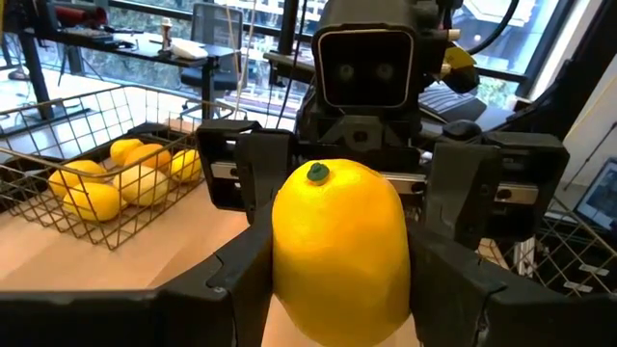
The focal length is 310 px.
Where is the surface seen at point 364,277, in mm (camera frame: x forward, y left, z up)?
(83, -14, -27)

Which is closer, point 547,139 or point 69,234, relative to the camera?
point 547,139

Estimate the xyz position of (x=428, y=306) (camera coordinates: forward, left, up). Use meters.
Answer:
(0.088, -0.033, -0.037)

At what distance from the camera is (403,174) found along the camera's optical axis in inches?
6.37

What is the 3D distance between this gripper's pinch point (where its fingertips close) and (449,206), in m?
0.053

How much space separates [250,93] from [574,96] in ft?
9.697

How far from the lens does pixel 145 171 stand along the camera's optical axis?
0.444 m

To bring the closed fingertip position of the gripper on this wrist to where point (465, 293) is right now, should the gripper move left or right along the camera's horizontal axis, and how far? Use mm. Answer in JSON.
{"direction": "right", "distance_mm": 24}

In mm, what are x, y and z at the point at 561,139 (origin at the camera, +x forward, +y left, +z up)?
(471, -381, 57)

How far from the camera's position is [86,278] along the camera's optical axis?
342 mm

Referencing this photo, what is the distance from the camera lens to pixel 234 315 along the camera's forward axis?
0.062 metres

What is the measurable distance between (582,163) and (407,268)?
3.686 meters

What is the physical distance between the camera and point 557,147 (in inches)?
5.32

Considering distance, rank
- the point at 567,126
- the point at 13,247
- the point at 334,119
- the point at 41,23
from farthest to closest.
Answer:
the point at 41,23
the point at 567,126
the point at 13,247
the point at 334,119

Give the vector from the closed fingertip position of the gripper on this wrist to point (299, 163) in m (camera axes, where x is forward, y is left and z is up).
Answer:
(0.056, 0.017, 0.026)

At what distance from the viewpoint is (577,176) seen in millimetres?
2866

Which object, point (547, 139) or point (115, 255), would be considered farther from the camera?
point (115, 255)

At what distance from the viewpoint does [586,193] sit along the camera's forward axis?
245.8 centimetres

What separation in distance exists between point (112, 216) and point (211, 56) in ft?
5.706

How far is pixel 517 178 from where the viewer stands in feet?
0.492

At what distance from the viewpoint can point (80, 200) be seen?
1.298 ft

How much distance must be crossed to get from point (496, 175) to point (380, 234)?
0.253 feet

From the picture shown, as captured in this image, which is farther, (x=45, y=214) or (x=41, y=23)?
(x=41, y=23)

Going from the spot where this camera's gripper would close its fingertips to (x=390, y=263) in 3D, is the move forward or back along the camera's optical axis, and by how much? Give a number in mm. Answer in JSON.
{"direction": "back", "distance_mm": 24}

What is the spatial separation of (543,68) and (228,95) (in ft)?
9.695

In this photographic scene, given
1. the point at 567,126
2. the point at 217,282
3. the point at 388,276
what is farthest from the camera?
the point at 567,126

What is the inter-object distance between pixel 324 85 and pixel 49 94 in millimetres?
3233
